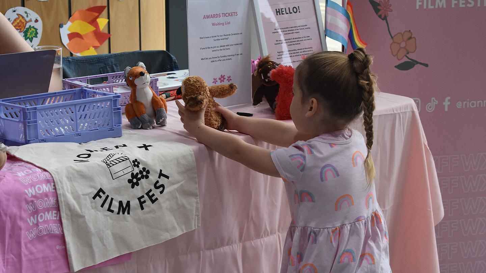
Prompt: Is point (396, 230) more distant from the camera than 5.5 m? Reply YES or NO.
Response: NO

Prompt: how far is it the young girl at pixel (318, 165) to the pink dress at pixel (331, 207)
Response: ~0.12 m

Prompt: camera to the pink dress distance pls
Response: ~1.90 m

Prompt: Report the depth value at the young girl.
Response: ~1.86 m

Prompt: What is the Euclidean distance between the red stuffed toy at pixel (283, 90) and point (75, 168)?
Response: ~0.71 m

